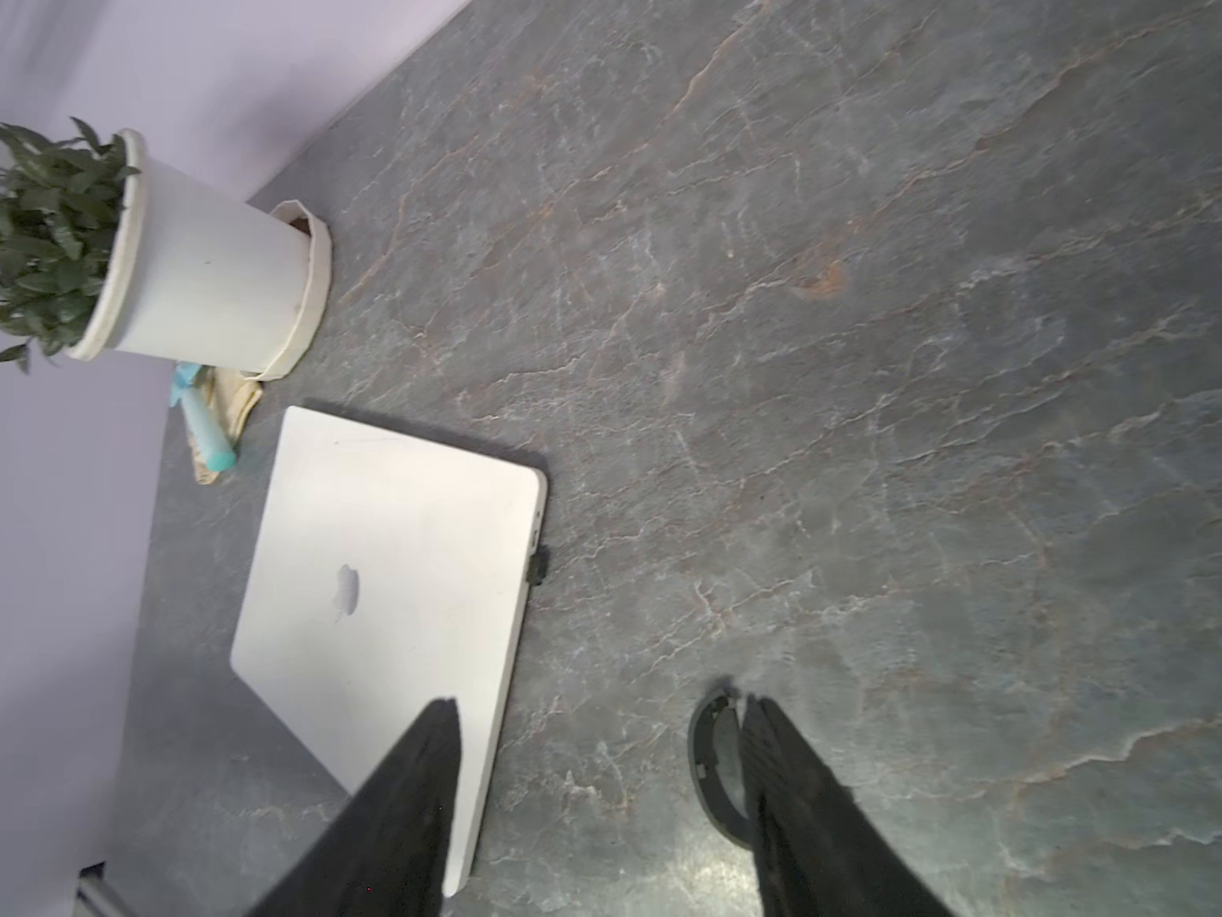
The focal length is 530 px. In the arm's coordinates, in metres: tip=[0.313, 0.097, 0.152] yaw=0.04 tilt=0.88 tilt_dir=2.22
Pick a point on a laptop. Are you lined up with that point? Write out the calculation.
Laptop: at (379, 624)
Spot straight below the gripper: (803, 642)
Gap right in the image: about -0.268 m
Gap up in the image: about -0.010 m (as if seen from straight overhead; perspective puts the point's pixel above the landing spot)
Image right, in the arm's axes = (cos(yaw), sin(yaw)) = (cos(0.04), sin(0.04)) = (0.999, 0.040)
Image up, in the arm's axes = (-sin(yaw), cos(yaw)) = (-0.040, 0.999)
Move = gap right * image right + gap up * image up = -0.268 * (0.999, 0.040) + (-0.010) * (-0.040, 0.999) = (-0.267, -0.021) m
Goal = tip + move = (0.313, 0.097) + (-0.267, -0.021) = (0.046, 0.076) m
Length of the move = sqrt((-0.267)^2 + (-0.021)^2) = 0.268 m
Lined up (within 0.02 m)? 0.268 >= 0.02, so no
